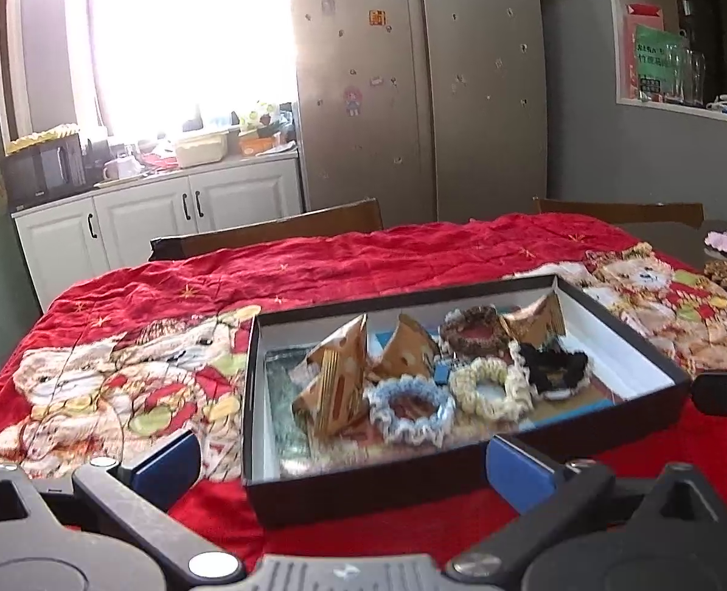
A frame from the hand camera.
Input: Can you see whether the red teddy-bear quilt near [123, 365] or the cream scrunchie near [494, 386] is farther from the camera? Answer in a sentence.
Output: I think the red teddy-bear quilt.
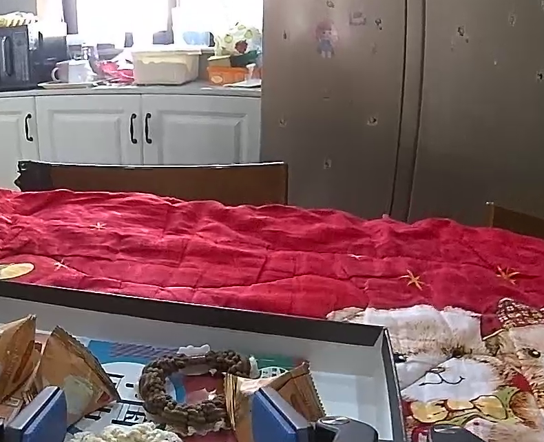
Input: Can you see whether pixel [96, 7] or the quilt near [233, 245] is farther from the camera? Answer in a sentence.
Output: I think pixel [96, 7].
